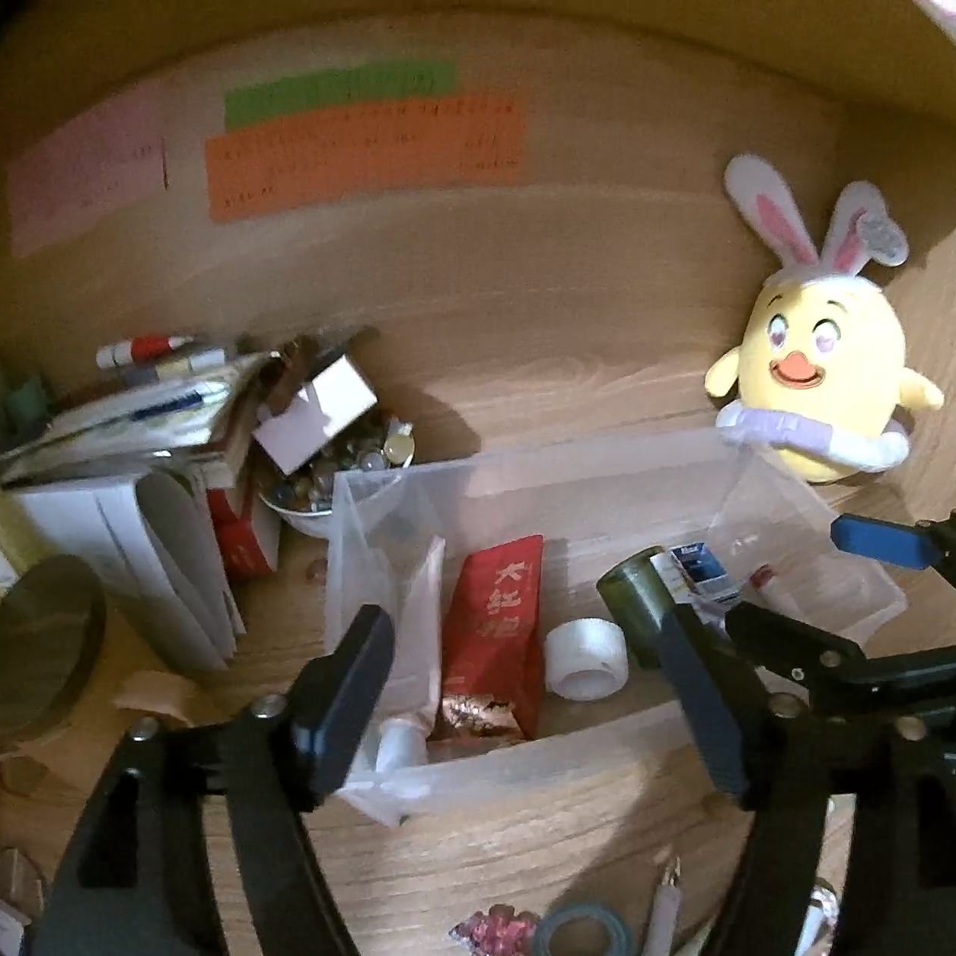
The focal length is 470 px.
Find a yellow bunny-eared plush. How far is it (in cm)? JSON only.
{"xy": [824, 396], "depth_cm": 29.2}
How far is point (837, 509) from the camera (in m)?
0.34
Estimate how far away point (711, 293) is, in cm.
36.5
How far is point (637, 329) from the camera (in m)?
0.37
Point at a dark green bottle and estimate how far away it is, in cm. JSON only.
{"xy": [630, 593], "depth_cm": 21.3}
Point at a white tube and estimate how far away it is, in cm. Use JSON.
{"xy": [410, 610], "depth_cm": 23.1}
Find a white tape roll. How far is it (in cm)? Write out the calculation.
Location: (585, 659)
Opposite edges: (544, 659), (629, 659)
Size in the image = 629 - 544 = 85 px
Real size ≈ 3.9 cm
Distance = focal length * real size / size in the image = 470 * 3.9 / 85 = 21.6 cm
